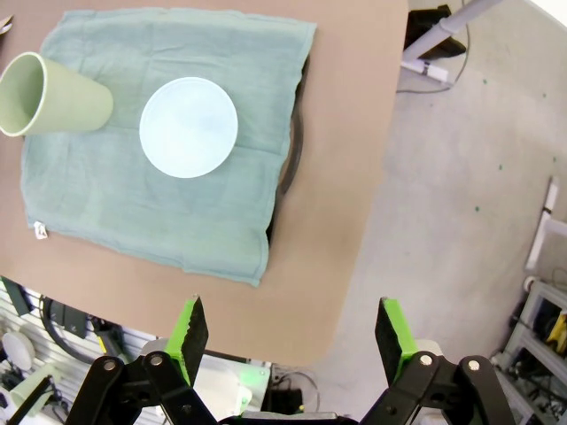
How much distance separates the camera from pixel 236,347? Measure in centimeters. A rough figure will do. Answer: 45 centimeters
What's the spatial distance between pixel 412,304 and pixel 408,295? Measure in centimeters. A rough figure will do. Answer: 5 centimeters
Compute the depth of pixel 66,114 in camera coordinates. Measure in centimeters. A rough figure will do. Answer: 26 centimeters
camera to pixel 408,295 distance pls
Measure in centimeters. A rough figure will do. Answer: 141 centimeters
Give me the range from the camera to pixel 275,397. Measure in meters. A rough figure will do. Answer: 1.40 meters
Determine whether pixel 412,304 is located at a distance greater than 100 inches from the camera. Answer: No
